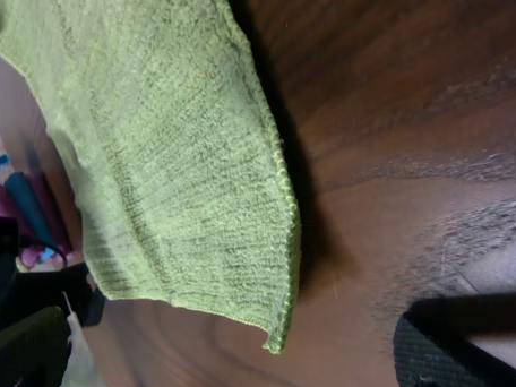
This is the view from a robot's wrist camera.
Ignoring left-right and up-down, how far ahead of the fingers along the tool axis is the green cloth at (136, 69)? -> ~3.8 in
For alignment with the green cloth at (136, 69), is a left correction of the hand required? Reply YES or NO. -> YES
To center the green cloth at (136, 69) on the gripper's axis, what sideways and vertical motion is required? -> left by 1.6 in / up by 2.3 in
